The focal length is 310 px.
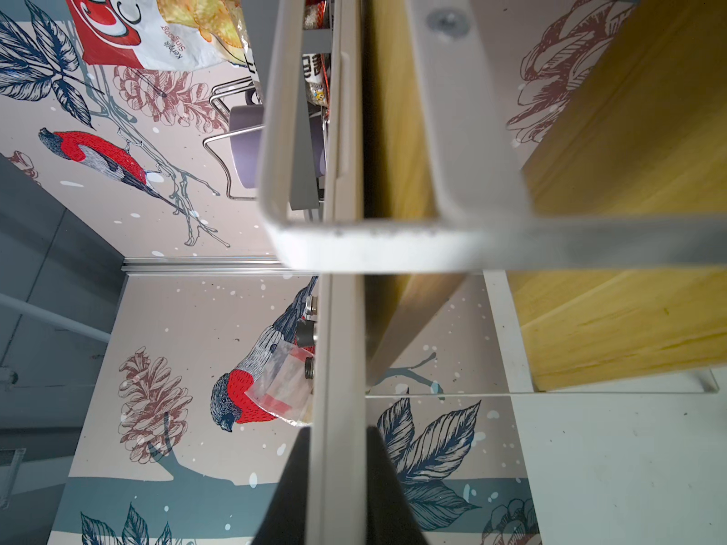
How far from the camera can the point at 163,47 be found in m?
0.255

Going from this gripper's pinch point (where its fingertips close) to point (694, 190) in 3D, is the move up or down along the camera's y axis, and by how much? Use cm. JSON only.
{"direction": "up", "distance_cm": 9.0}

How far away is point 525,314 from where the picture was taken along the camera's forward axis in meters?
0.331

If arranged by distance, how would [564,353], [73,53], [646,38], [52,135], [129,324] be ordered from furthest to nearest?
[129,324], [52,135], [73,53], [564,353], [646,38]

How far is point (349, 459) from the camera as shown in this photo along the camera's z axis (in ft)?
0.198

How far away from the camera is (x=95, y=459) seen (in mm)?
593

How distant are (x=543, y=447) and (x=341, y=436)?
0.645 meters

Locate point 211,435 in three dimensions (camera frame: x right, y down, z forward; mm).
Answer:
(-333, 331, 639)

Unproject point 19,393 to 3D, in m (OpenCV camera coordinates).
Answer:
(-2.371, 0.784, 1.894)

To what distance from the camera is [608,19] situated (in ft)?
1.262

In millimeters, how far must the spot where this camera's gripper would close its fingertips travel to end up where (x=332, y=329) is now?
47

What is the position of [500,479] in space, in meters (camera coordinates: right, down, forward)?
(0.278, 0.400, 0.666)

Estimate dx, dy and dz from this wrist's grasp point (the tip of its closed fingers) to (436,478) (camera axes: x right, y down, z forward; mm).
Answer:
(157, 348, 560)

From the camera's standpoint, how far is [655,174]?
0.196m

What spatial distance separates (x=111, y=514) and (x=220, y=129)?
721mm

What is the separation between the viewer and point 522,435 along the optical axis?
0.628 metres

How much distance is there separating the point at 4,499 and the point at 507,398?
2470 millimetres

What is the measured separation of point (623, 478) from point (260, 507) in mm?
597

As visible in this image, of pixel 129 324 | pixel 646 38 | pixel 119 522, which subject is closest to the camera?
pixel 646 38

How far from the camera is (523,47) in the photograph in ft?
1.355

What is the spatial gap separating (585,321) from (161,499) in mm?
774

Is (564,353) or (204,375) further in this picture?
(204,375)

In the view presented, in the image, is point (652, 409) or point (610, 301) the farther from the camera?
point (652, 409)

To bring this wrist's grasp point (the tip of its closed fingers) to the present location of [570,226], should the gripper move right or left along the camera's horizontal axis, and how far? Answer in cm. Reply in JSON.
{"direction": "right", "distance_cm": 3.5}

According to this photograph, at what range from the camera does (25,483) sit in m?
1.547

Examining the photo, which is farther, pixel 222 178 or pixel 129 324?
pixel 129 324

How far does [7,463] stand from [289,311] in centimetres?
205.6
